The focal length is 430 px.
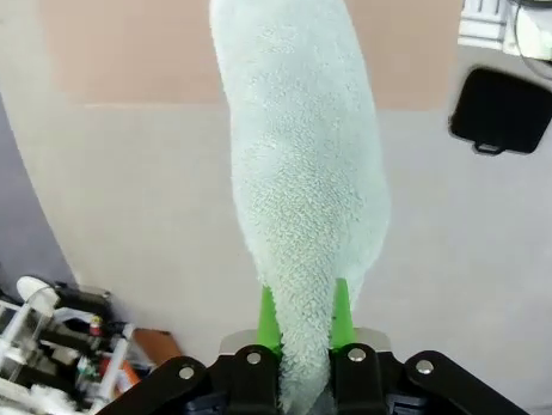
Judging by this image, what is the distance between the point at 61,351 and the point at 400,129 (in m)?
2.192

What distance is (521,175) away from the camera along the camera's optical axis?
5.212 feet

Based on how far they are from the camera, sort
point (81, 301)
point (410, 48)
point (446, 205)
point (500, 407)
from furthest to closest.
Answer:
1. point (81, 301)
2. point (446, 205)
3. point (410, 48)
4. point (500, 407)

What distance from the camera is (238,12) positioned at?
18.2cm

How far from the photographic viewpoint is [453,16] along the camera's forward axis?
47.5cm

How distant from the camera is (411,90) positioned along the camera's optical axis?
0.550 meters

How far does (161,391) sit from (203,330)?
102.40 inches

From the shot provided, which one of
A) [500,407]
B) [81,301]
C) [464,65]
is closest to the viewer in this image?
[500,407]

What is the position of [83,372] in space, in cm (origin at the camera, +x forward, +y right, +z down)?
(226.9, -114.8, 98.2)

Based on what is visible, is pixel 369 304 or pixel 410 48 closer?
pixel 410 48

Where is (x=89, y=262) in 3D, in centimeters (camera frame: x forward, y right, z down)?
(232.4, -107.7, 32.1)

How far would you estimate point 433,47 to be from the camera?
19.96 inches

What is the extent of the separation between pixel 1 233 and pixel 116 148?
1247mm

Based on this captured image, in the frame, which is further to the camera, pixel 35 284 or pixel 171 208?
pixel 35 284

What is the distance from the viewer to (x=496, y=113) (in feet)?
4.608

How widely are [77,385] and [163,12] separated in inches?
92.28

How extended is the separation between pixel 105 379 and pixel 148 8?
7.819 ft

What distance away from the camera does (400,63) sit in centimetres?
52.9

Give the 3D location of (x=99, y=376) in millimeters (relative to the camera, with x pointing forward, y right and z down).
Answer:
(2354, -1077, 1029)

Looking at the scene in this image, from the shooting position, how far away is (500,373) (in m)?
2.571

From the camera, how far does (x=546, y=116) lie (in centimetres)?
137.0

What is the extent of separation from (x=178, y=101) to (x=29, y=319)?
257.2 centimetres

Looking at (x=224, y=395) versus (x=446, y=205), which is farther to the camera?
(x=446, y=205)
